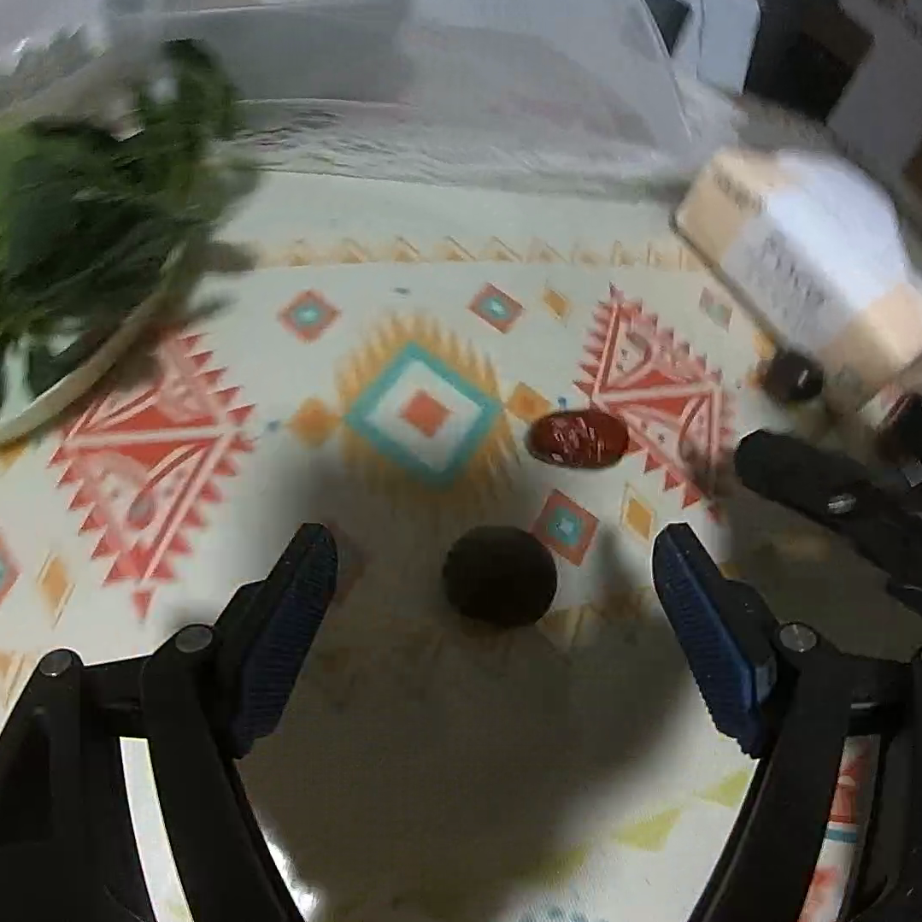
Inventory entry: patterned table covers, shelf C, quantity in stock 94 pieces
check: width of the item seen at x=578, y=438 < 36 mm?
Yes

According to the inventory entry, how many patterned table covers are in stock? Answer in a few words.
94 pieces

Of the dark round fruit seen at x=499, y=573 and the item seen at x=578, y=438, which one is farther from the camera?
The item seen at x=578, y=438

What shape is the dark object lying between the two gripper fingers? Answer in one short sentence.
It is round.

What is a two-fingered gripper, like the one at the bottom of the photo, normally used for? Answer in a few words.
Grasping and holding objects

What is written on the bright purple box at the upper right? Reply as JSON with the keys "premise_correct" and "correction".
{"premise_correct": false, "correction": "The box at the upper right is white and tan, not bright purple, and its writing is too blurred to read."}

